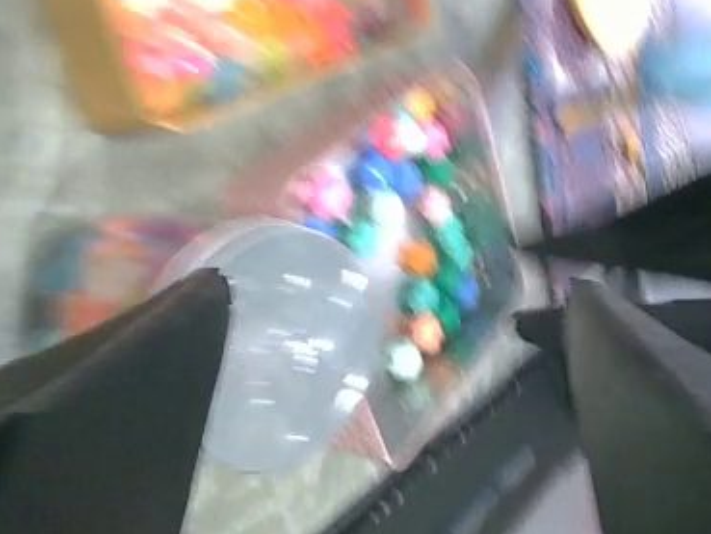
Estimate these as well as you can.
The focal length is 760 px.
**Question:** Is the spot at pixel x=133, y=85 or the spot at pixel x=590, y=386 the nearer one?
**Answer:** the spot at pixel x=590, y=386

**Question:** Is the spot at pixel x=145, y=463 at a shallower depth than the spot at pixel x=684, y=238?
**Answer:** yep

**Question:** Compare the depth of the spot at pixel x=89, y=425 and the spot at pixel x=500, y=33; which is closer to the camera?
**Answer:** the spot at pixel x=89, y=425

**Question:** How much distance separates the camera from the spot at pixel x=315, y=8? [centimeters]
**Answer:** 38.2 cm

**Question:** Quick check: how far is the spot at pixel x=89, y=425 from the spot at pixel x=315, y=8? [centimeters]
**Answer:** 32.4 cm

